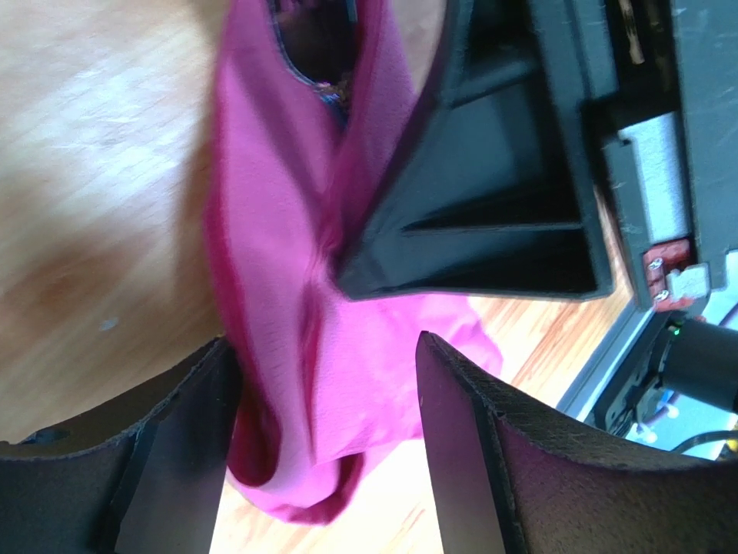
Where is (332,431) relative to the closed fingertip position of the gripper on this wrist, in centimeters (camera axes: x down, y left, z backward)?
(3.2, 0.0, -2.0)

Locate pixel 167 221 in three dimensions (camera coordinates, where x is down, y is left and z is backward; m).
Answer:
(-0.015, 0.053, -0.127)

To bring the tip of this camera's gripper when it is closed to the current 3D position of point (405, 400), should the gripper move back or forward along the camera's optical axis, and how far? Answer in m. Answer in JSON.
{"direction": "forward", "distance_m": 0.047}

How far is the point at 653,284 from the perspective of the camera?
11.3cm

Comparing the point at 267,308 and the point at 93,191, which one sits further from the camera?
the point at 267,308

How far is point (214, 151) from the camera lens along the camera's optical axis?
131 millimetres

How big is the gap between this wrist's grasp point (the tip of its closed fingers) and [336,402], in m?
0.030

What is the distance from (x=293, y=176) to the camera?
146 millimetres

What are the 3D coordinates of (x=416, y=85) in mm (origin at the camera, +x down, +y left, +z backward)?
(-66, -16, -176)

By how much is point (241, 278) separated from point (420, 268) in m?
0.053

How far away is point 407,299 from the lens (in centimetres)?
18.5

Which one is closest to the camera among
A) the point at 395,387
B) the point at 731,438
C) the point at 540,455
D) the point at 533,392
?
the point at 540,455

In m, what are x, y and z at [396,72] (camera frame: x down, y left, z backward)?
(-0.064, -0.008, -0.158)

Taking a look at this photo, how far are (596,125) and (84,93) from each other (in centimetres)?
10.7

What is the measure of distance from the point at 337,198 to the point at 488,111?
0.190ft

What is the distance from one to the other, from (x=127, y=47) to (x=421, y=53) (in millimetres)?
100

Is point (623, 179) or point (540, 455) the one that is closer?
point (540, 455)

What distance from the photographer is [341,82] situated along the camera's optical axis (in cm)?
15.1

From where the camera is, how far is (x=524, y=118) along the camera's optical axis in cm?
11.5

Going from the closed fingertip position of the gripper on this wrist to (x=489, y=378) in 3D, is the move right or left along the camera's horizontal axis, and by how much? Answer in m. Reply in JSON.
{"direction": "right", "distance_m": 0.038}

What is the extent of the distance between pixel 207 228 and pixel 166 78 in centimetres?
3.9

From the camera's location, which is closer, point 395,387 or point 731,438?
point 395,387

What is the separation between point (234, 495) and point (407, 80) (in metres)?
0.151

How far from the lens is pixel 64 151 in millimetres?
107

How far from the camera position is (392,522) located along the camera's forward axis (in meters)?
0.241

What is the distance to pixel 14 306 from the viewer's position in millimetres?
107

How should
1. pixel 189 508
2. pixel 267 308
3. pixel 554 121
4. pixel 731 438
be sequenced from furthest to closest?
pixel 731 438
pixel 267 308
pixel 554 121
pixel 189 508
